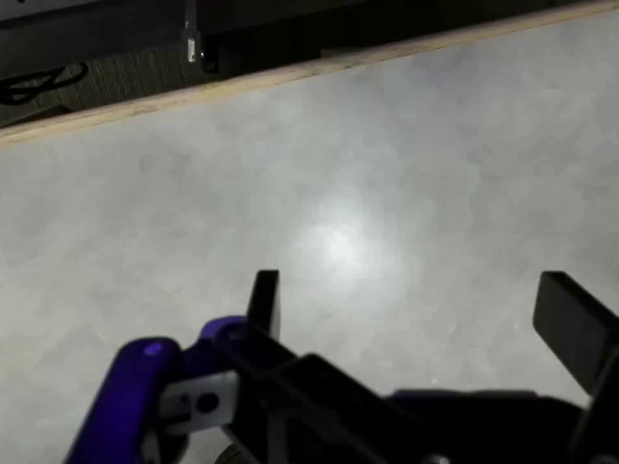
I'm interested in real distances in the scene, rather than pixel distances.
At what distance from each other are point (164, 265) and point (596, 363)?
1.375ft

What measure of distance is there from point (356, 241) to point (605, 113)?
292 millimetres

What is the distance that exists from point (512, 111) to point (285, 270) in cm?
28.3

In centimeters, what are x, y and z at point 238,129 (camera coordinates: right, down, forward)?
(-6.5, -9.4, 44.0)

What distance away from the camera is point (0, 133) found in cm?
41.6

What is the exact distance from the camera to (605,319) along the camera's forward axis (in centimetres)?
12.4

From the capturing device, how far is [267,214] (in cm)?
47.5

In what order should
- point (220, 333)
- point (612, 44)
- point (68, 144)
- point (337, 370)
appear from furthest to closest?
point (612, 44) → point (68, 144) → point (220, 333) → point (337, 370)

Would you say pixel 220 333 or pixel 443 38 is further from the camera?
pixel 443 38

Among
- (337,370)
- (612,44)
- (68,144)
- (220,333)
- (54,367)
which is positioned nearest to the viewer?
(337,370)

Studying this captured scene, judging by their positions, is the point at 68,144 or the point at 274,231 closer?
the point at 68,144

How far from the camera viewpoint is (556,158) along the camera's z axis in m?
0.499

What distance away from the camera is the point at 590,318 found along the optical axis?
12.6cm

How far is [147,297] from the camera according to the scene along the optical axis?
0.490 m

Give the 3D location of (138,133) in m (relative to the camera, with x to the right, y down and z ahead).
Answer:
(-0.152, -0.088, 0.428)

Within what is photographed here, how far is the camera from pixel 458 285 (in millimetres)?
543

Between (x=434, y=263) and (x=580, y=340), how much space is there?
400 mm

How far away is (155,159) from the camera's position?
43.9 cm

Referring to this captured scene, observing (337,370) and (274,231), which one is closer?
(337,370)

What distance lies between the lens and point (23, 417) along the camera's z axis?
0.522 metres

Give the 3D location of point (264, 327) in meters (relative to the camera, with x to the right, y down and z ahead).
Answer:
(-0.012, 0.025, 0.125)

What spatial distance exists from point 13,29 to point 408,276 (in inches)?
17.24

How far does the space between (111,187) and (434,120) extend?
31.4 cm
